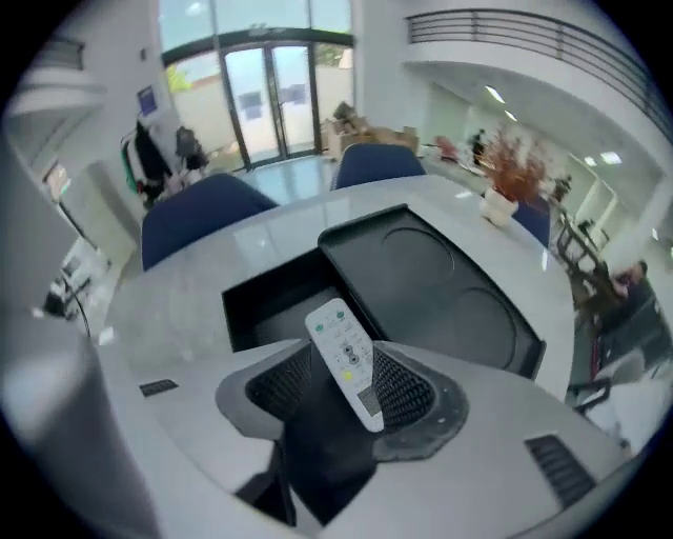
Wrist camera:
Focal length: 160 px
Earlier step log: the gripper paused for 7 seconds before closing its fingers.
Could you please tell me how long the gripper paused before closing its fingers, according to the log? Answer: The gripper paused for 7 seconds before closing its fingers.
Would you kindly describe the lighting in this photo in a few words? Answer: Bright daylight with ceiling lights
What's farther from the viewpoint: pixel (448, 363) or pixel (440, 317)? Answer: Pixel (440, 317).
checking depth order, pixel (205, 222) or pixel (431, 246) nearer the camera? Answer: Pixel (431, 246).
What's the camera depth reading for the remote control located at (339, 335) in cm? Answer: About 15.2 centimetres.
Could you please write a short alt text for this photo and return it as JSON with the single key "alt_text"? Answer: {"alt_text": "Fisheye view of a gripper holding a white remote control above a black tray on a round white table in a bright lobby."}
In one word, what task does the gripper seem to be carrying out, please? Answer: Grasping
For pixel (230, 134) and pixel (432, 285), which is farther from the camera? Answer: Pixel (230, 134).
